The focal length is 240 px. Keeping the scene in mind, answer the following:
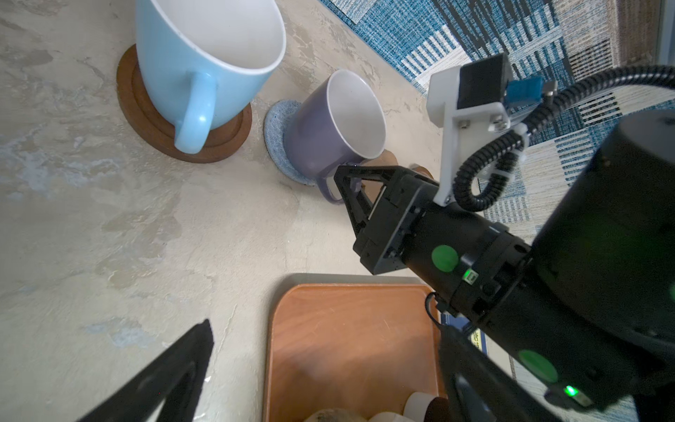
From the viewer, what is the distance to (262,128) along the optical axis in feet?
0.880

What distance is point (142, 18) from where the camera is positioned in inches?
4.81

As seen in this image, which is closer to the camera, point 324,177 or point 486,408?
point 486,408

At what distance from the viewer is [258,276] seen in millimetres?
230

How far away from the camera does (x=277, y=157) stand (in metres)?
0.264

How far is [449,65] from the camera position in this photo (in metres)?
0.560

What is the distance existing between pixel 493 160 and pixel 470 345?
0.107 metres

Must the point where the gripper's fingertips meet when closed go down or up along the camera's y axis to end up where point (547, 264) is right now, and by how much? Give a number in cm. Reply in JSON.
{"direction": "up", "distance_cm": 2.6}

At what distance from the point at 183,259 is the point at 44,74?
153 mm

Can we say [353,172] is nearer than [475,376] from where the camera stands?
No

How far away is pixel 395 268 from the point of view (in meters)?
0.175

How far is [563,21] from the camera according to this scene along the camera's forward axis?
0.469 m

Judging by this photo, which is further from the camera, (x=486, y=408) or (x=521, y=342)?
(x=521, y=342)

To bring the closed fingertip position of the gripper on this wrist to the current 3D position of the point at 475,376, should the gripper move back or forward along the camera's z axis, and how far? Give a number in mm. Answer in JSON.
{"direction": "back", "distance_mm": 19}

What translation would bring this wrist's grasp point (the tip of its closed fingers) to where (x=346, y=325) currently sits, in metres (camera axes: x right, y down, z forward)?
(0.028, 0.085, 0.188)

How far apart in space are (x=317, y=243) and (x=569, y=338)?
21.4 cm

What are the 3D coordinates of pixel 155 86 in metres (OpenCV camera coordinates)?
(-0.110, -0.071, 0.154)

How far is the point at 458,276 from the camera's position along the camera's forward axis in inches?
5.44

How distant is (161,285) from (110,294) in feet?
0.096

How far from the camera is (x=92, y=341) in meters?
0.153

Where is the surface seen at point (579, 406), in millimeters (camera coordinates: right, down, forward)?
(114, 84, 106)

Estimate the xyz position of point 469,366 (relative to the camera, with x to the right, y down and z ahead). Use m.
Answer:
(0.048, 0.050, 0.078)

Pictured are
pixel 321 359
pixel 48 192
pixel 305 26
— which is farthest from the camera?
pixel 305 26

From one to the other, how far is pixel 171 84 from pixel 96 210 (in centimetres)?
10.2

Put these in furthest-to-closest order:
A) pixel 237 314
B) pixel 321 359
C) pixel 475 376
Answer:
pixel 321 359
pixel 237 314
pixel 475 376

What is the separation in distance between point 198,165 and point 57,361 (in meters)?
0.150

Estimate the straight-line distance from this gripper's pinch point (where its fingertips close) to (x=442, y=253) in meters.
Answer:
0.092
